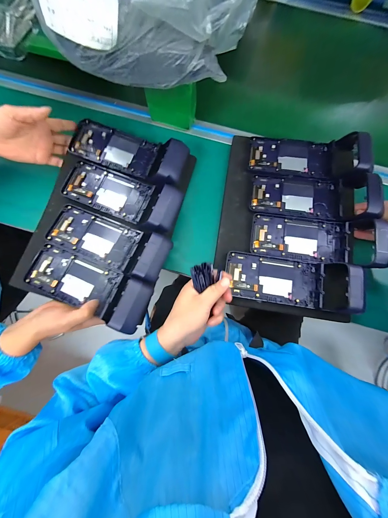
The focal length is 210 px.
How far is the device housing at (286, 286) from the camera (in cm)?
34.6
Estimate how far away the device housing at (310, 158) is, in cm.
38.9
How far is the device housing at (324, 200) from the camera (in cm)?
38.7
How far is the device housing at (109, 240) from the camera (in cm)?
36.5
